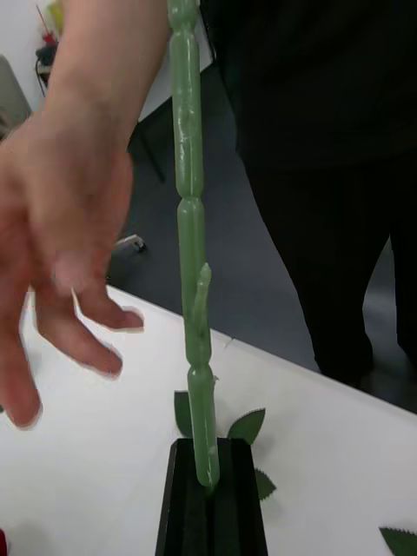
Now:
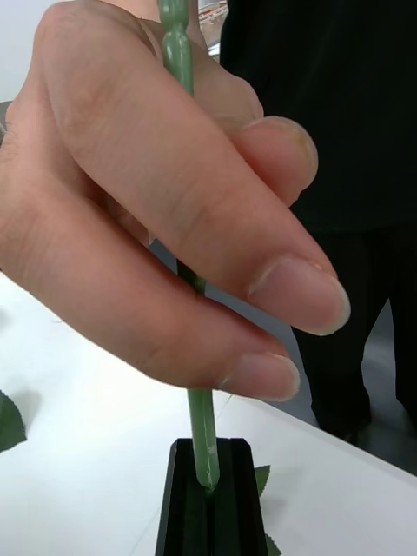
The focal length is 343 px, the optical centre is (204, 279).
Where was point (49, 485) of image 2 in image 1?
[53, 439]
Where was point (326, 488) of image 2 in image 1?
[320, 426]
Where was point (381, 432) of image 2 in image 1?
[384, 377]
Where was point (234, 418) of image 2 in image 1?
[229, 366]
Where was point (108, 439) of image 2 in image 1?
[107, 394]
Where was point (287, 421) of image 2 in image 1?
[282, 366]
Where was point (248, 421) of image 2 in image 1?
[243, 368]
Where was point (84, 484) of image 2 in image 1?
[86, 437]
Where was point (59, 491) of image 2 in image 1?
[63, 444]
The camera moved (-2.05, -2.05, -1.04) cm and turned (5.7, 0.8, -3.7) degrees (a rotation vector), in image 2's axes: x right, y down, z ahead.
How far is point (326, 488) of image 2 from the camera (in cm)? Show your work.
In image 1: (320, 426)
Lens distortion: small
Corrected for the turn = (320, 426) rotated by (-5.7, -0.8, 3.7) degrees = (309, 475)
Parallax in x = 309 − 326 = -17 px
Pixels from centre = 309 − 204 = 105 px
Depth = (focal length × move right − pixels from centre × move ahead) ÷ parallax = (343 × (-2.05) − 105 × (-1.04)) ÷ (-17) = (-703.15 − (-109.2)) ÷ (-17) = -593.95 ÷ (-17) = 34.9 cm
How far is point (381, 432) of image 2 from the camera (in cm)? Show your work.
In image 1: (384, 377)
Lens distortion: small
Corrected for the turn = (384, 377) rotated by (-5.7, -0.8, 3.7) degrees = (376, 426)
Parallax in y = 426 − 432 = -6 px, too small to triangulate
Depth by eye ≈ 93.3 cm
